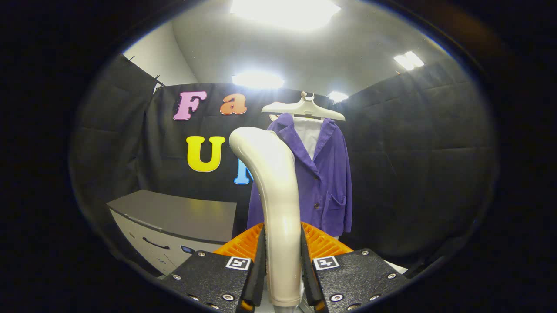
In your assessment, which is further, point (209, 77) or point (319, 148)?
point (209, 77)

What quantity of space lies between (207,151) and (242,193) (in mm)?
445

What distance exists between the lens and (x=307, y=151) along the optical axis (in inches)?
20.79

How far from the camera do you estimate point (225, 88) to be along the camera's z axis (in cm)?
102.5

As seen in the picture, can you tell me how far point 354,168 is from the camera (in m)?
0.999

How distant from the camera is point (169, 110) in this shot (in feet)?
2.657

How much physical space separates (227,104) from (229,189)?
30.83 inches

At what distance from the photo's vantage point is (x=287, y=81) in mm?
2677

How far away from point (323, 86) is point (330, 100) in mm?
1921

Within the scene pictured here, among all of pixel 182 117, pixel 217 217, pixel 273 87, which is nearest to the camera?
pixel 217 217

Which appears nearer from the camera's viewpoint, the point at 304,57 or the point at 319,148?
the point at 319,148

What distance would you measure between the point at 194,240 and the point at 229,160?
0.810 metres

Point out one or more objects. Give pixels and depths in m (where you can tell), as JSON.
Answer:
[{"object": "pale hanger", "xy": [305, 108]}, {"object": "garment steamer", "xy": [276, 196]}, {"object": "white shirt", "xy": [309, 134], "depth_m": 0.539}, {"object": "purple jacket", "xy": [324, 174], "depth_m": 0.510}, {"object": "grey cabinet", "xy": [174, 221], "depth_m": 0.296}]

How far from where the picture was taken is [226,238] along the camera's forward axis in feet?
0.959

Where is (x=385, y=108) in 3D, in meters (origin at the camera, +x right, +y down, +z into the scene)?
(0.682, -0.404, 0.695)

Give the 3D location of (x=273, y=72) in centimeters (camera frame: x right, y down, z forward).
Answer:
(-18.7, -205.5, 230.5)

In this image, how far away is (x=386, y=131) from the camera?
2.333ft

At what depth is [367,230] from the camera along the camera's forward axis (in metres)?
0.747
